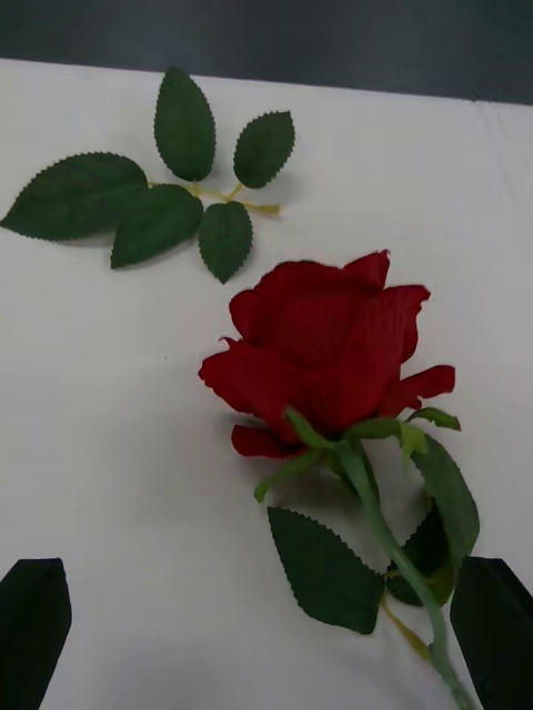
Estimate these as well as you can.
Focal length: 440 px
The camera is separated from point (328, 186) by 25.4 centimetres.
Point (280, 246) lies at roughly 23.3 centimetres from the camera.
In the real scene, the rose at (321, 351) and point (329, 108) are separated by 22.1 centimetres, point to point.
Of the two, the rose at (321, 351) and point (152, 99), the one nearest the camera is the rose at (321, 351).
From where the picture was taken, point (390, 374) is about 14.2 centimetres away.
